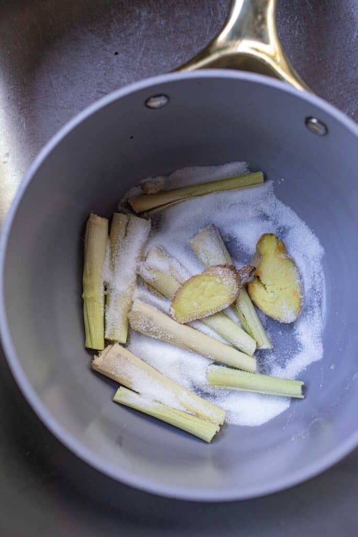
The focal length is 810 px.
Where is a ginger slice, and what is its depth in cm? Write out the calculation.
Pixel: (275, 281)
Opposite edges: (266, 233), (284, 322)
Apparent span = √((284 - 266)² + (322 - 233)²) = 91 px
Real span ≈ 4.6 cm
Distance from the camera = focal length × real span / apparent span = 810 × 4.6 / 91 = 40.9 cm
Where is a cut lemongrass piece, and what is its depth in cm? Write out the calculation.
Pixel: (94, 281)
Opposite edges: (93, 347), (95, 214)
Apparent span = √((95 - 93)² + (347 - 214)²) = 133 px
Real span ≈ 6.6 cm
Distance from the camera = focal length × real span / apparent span = 810 × 6.6 / 133 = 40.2 cm
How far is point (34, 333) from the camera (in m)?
0.368
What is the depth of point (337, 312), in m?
0.413
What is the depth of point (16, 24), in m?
0.415
